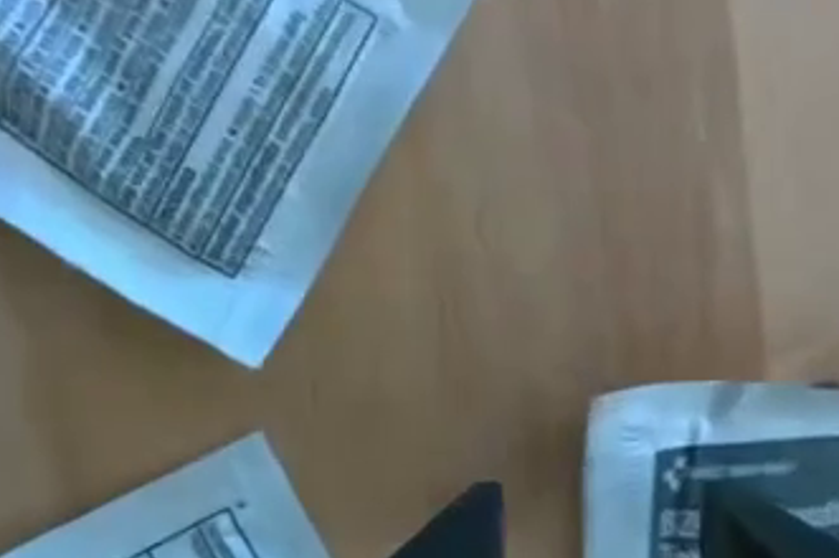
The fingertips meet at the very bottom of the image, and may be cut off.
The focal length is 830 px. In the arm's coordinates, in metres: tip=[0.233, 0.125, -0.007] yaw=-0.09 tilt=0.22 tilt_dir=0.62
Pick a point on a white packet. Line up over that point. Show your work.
White packet: pixel (150, 87)
Where the gripper would land: (612, 510)
Gap right in the image ≈ -0.054 m
Gap up in the image ≈ 0.054 m
Image right, in the arm's axes = (cos(yaw), sin(yaw)) = (cos(-0.09), sin(-0.09)) = (0.996, -0.090)
Image up, in the arm's axes = (-sin(yaw), cos(yaw)) = (0.090, 0.996)
Move = gap right · image right + gap up · image up = -0.054 · (0.996, -0.090) + 0.054 · (0.090, 0.996) = (-0.049, 0.059) m
New position = tip + move = (0.233, 0.125) + (-0.049, 0.059) = (0.184, 0.184) m
Distance to move = √((-0.049)² + 0.059²) = 0.077 m
Already lined up (within 0.02 m)? 0.077 ≥ 0.02, so no
